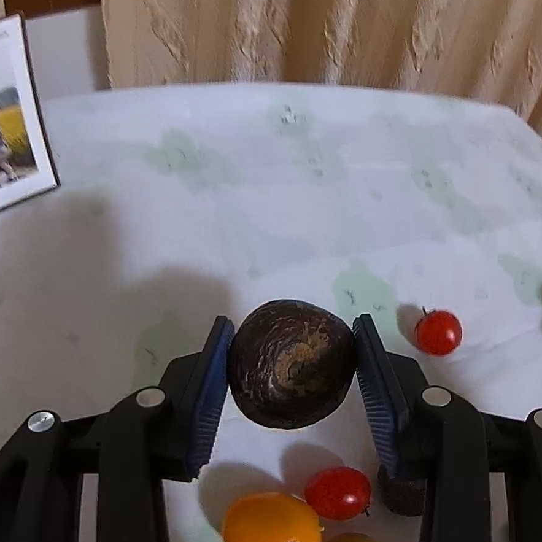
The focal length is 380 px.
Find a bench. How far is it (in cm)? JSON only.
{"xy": [236, 193], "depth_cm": 28.0}
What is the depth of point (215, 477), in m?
0.148
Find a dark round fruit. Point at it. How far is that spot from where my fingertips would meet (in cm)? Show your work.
Where the fingertips would meet: at (292, 327), depth ≈ 13.1 cm
Dark round fruit: at (291, 364), depth ≈ 10.6 cm
Forward = object depth − fingertip depth = 10.6 − 13.1 = -2.5 cm
Right of the fingertips ≈ 0.0 cm
Down from the fingertips ≈ 0.5 cm
Straight-line distance = √(forward² + right² + down²) = √((-2.5)² + 0.0² + 0.5²) = 2.5 cm
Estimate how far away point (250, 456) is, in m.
0.158
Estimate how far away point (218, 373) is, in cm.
9.6
